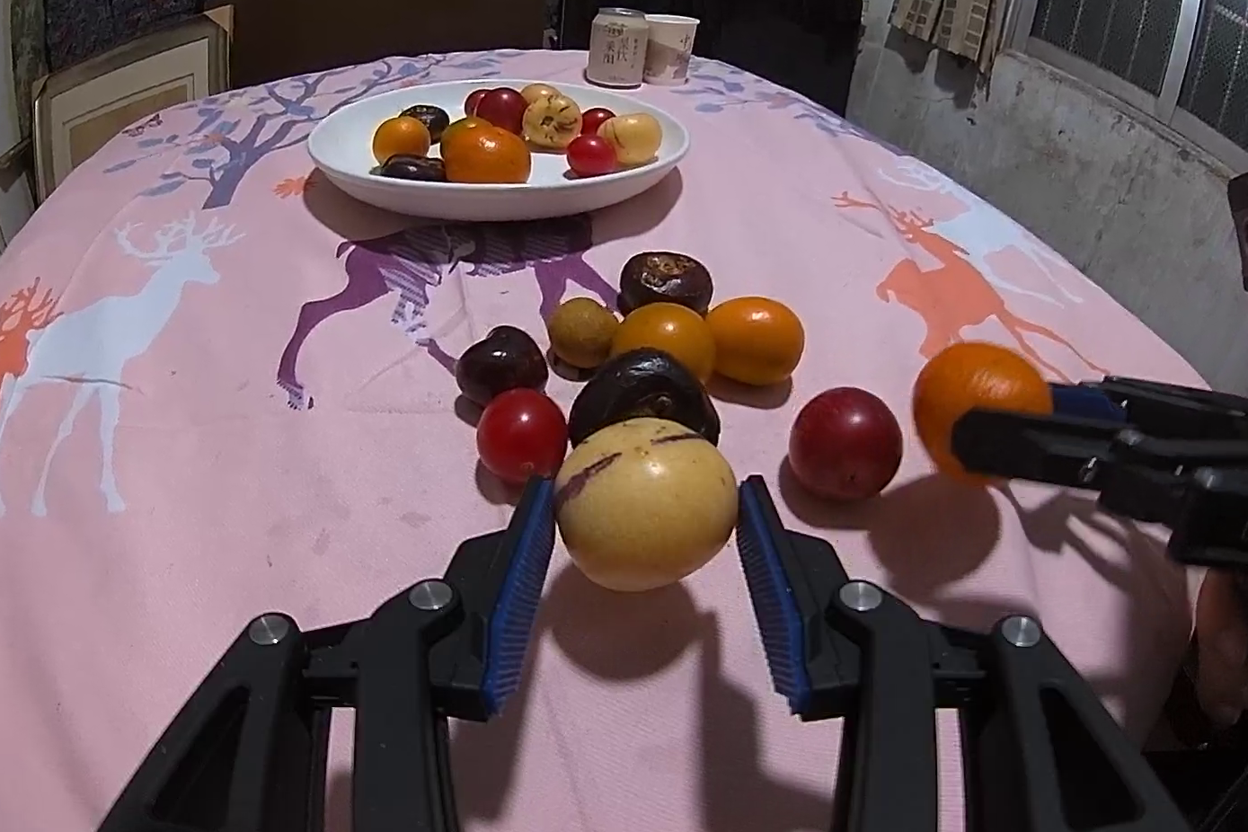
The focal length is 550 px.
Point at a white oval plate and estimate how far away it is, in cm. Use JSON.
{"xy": [339, 143], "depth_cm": 31.1}
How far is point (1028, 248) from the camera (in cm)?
37.3
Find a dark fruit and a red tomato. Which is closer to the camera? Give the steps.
Dark fruit: at (504, 361), depth: about 18.0 cm
Red tomato: at (524, 427), depth: about 15.6 cm
Comparison: 15.6 < 18.0
Closer to the camera: red tomato
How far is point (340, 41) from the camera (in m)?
1.043
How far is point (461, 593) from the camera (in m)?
0.079
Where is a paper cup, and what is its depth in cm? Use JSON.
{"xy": [674, 33], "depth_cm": 56.3}
